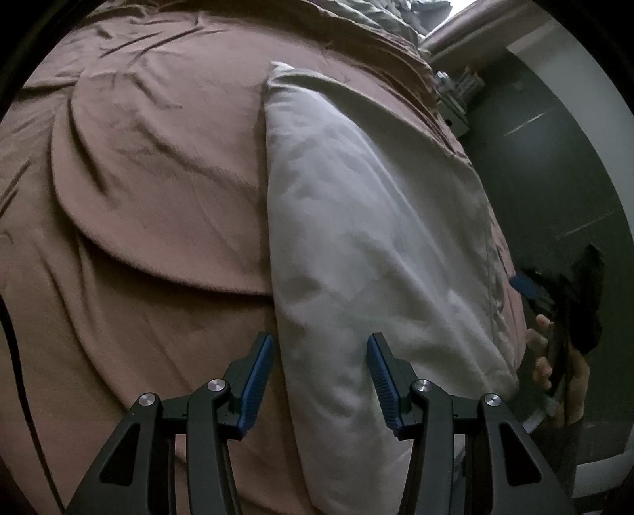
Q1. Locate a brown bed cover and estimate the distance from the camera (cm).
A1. (151, 178), 12.4 cm

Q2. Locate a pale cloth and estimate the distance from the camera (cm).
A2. (369, 222), 14.2 cm

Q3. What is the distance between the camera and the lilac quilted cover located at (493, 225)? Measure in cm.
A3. I can't find the lilac quilted cover in this picture.

